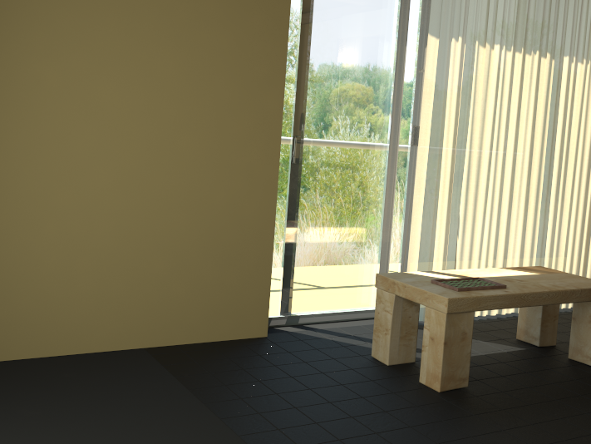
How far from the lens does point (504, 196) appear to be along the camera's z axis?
4.38 m

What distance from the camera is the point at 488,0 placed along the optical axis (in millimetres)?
4111

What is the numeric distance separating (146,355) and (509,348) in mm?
1835

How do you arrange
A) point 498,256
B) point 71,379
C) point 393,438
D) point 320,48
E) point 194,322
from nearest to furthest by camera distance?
point 393,438, point 71,379, point 194,322, point 320,48, point 498,256

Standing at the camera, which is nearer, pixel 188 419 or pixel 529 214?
pixel 188 419

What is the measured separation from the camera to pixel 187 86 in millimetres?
3369

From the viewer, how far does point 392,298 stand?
11.1 ft

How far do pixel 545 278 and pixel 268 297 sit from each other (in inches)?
55.0

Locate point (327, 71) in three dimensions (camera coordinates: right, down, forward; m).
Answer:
(0.17, -0.81, 3.91)

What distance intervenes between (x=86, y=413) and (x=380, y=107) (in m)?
2.30

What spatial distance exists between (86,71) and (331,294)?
5.93ft

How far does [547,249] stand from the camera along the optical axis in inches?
183

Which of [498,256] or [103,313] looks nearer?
[103,313]

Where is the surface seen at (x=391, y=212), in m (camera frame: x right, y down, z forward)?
(0.56, -0.06, 4.24)

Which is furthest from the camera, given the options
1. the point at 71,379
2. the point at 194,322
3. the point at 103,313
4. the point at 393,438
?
the point at 194,322

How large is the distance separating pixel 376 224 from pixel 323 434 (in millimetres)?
1789

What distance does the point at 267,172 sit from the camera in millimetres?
3634

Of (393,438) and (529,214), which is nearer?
(393,438)

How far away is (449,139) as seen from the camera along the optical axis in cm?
411

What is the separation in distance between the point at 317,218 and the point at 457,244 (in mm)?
878

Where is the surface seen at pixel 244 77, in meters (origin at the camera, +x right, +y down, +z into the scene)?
(-0.24, -0.69, 3.50)

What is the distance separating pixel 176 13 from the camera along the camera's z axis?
3.29 m

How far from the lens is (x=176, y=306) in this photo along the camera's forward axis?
350cm
